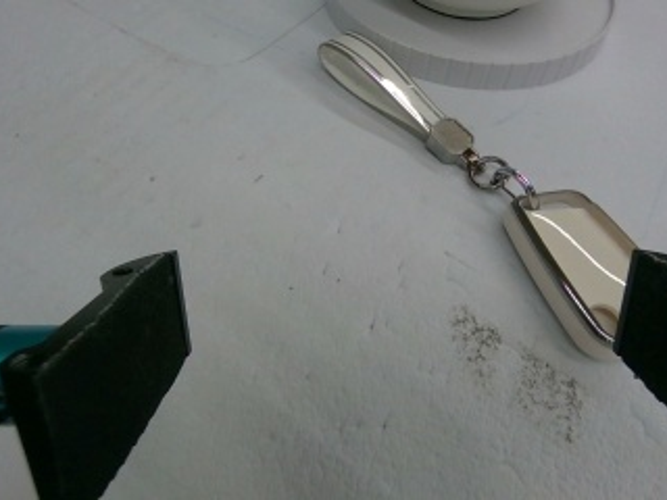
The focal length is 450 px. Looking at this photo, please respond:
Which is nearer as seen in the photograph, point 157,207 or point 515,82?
point 157,207

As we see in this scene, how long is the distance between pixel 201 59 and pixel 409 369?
0.614ft

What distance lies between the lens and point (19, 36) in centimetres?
24.2

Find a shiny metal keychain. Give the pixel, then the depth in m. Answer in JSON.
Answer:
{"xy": [492, 188], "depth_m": 0.189}

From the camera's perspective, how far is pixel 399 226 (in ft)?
0.596

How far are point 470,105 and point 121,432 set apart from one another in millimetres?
206

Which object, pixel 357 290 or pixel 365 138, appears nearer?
pixel 357 290

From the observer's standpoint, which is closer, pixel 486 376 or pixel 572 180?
pixel 486 376

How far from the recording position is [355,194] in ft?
0.623

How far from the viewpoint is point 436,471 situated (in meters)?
0.134

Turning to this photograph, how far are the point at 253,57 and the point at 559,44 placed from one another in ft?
0.520

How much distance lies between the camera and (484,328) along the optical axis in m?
0.159

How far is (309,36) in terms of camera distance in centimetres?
24.8

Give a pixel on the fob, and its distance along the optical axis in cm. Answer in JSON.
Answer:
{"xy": [572, 267], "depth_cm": 15.8}

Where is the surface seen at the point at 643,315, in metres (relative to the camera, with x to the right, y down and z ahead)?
(0.060, 0.013, 0.085)

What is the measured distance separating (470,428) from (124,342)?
0.111 metres

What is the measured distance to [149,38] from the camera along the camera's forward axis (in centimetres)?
24.3

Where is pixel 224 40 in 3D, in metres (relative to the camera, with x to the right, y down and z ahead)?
(-0.058, -0.112, 0.244)

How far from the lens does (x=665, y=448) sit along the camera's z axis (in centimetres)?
13.8
